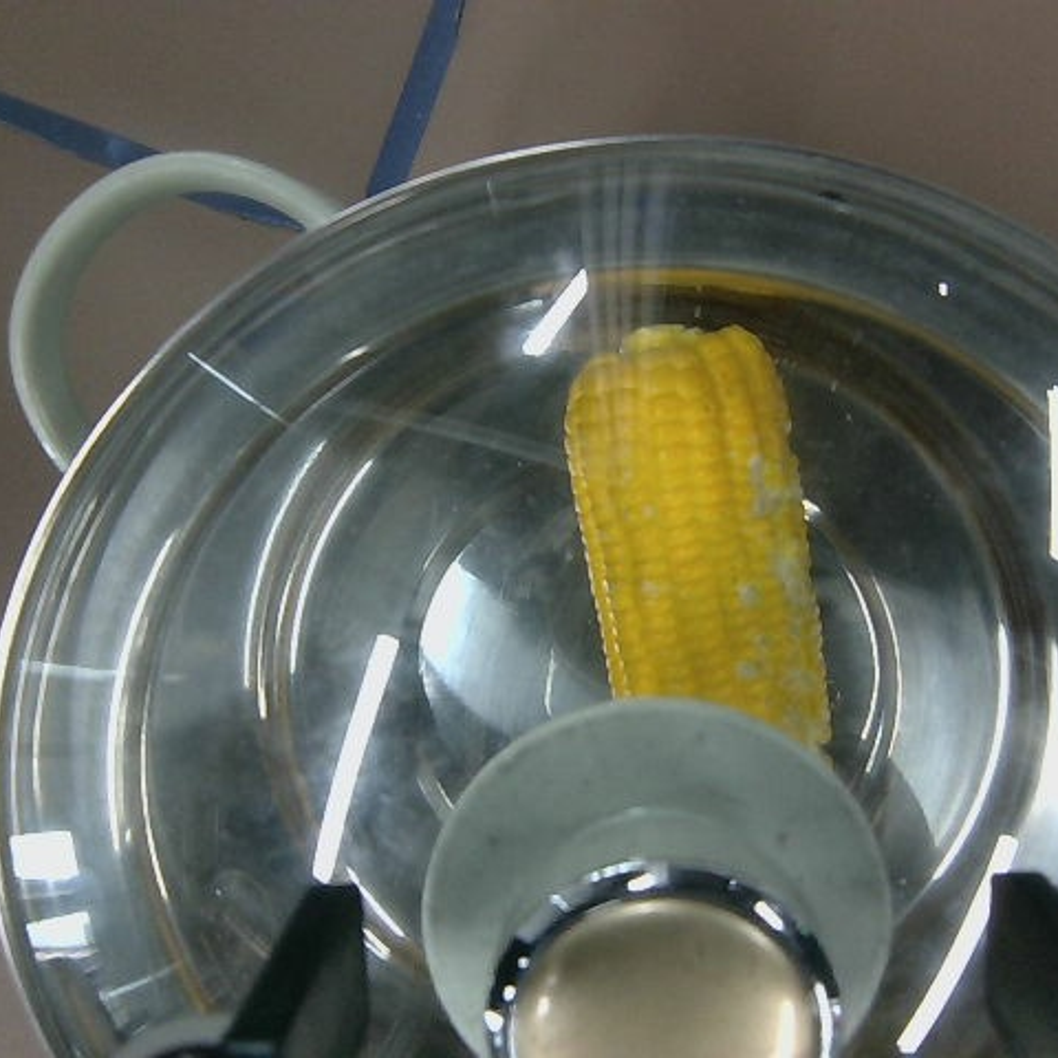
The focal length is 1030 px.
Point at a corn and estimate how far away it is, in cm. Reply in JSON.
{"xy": [684, 472], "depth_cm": 21.7}
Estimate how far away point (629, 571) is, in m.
0.22
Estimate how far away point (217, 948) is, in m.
0.22
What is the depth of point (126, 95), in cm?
30.0
